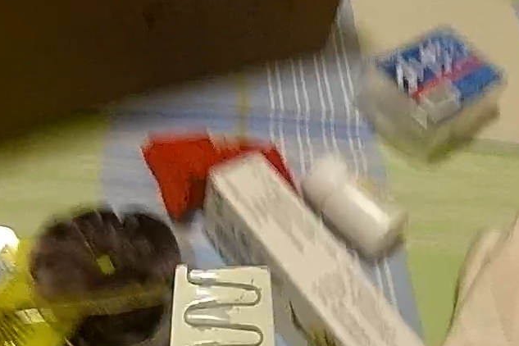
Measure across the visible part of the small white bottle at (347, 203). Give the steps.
Physical size ≈ 5.1 cm
Edge pixels: (309, 172), (395, 242)
Apparent size = √((395 − 309)² + (242 − 172)²) = 111 px
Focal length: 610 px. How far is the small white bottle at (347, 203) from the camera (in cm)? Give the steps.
Depth = focal length × physical size ÷ apparent size = 610 × 5.1 ÷ 111 = 28.0 cm
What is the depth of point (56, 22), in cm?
24.8
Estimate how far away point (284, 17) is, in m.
0.314
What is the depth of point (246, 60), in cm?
33.0
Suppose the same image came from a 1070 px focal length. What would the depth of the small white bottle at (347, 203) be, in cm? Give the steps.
Depth = focal length × physical size ÷ apparent size = 1070 × 5.1 ÷ 111 = 49.2 cm
